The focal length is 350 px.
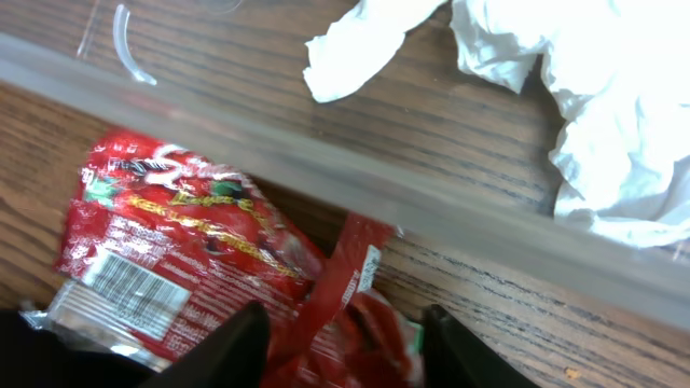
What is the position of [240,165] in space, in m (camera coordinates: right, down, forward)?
(-0.041, -0.011, 0.137)

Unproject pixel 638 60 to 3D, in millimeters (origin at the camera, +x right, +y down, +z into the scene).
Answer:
(82, -38, 98)

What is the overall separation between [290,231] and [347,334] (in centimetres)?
3.6

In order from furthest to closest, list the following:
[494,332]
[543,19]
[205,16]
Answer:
1. [205,16]
2. [494,332]
3. [543,19]

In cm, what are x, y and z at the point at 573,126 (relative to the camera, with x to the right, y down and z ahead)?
(6.8, -2.1, 10.5)

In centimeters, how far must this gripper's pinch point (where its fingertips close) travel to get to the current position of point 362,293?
1.3

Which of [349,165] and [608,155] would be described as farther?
[349,165]

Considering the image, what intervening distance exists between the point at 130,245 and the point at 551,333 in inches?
5.54

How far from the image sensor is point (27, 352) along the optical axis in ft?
0.389

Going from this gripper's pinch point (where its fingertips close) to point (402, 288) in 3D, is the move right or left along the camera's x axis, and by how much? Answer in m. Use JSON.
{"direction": "right", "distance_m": 0.021}

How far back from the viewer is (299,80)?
0.136m

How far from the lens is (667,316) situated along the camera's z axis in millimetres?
111

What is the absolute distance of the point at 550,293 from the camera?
0.381 feet

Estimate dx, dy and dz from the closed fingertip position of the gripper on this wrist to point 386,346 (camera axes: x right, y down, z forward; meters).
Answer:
(0.013, 0.011, 0.008)

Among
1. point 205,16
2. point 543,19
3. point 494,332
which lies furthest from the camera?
point 205,16

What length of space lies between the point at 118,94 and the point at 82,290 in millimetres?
84

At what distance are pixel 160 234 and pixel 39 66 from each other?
11.4 centimetres

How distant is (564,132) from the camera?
0.109 metres

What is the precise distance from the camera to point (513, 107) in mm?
122

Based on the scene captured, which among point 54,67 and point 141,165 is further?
point 54,67

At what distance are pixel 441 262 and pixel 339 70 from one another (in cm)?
7.8

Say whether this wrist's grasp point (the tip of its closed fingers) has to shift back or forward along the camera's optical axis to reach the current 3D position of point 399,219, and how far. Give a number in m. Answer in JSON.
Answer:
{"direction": "forward", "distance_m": 0.031}

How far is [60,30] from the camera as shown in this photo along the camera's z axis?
0.510 feet

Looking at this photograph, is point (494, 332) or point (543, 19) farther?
point (494, 332)

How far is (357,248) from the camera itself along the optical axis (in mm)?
109

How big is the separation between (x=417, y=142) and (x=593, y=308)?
0.263ft

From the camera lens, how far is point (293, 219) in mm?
132
